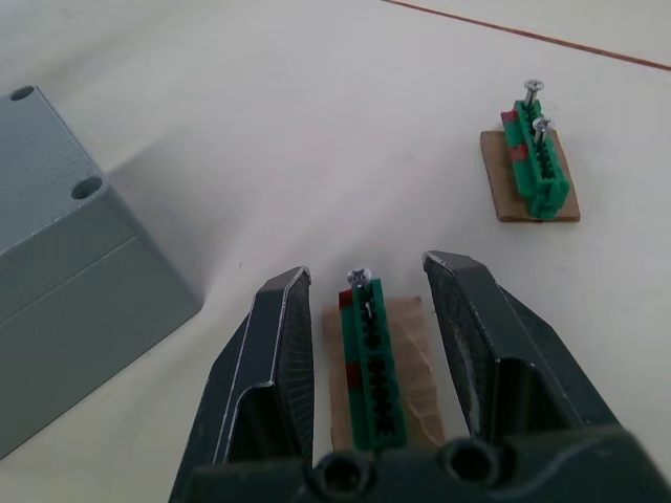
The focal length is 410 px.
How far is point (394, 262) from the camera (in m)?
0.13
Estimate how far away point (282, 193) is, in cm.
15.8
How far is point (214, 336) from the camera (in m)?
0.13
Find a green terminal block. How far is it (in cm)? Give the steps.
Location: (379, 418)
Edge pixels: (346, 368), (393, 363)
Size in the image = sqrt((393 - 346)^2 + (368 - 363)^2) = 47 px
Physical size ≈ 1.1 cm
Depth = focal length * physical size / size in the image = 410 * 1.1 / 47 = 9.6 cm
